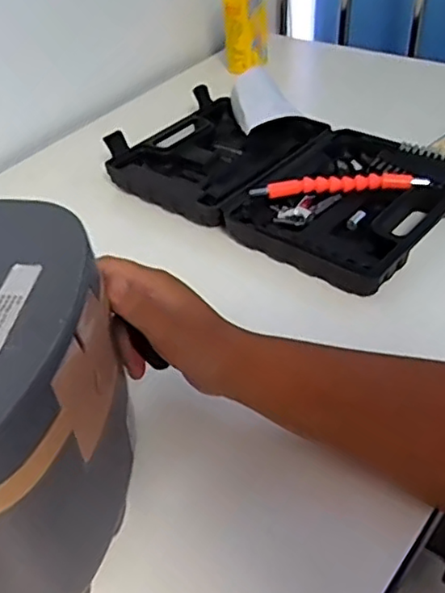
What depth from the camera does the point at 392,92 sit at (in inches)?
41.41

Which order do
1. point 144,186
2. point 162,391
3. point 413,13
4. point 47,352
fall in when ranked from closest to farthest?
1. point 47,352
2. point 162,391
3. point 144,186
4. point 413,13

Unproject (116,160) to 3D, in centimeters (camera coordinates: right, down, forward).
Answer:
(-11.9, -15.2, 69.2)

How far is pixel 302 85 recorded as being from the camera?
1.165 metres

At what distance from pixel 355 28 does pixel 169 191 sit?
0.665 m

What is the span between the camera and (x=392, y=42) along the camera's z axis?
1.102m

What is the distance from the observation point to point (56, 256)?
0.304 m

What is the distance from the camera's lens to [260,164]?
2.351 ft

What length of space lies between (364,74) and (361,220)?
53.8 centimetres

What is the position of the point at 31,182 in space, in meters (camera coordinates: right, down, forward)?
(-0.223, -0.133, 0.715)

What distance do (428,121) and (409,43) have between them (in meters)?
0.143

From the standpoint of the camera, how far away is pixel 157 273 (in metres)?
0.413

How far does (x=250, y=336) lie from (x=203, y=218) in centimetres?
24.8

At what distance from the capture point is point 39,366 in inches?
10.18

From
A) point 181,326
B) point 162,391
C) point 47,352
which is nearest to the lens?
point 47,352

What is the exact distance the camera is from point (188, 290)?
1.357 ft

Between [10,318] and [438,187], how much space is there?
482mm

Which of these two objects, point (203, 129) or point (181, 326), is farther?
point (203, 129)

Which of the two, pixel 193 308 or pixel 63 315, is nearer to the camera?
pixel 63 315

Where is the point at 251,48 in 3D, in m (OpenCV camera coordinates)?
(0.042, -0.373, 0.933)

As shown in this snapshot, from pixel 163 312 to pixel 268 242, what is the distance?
0.220 metres

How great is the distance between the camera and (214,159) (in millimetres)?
719

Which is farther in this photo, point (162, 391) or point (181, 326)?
point (162, 391)
